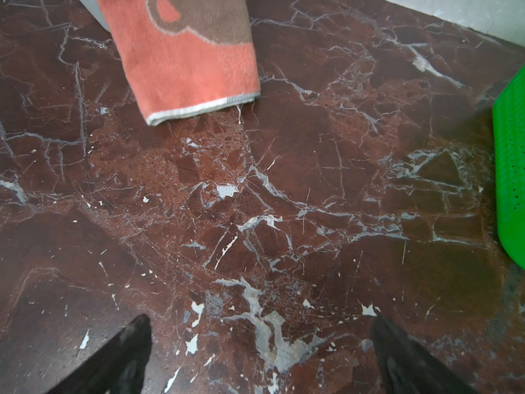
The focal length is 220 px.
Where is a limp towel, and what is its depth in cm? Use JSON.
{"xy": [185, 47], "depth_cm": 22.4}
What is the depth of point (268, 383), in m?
0.163
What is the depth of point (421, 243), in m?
0.202
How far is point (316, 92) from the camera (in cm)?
26.7
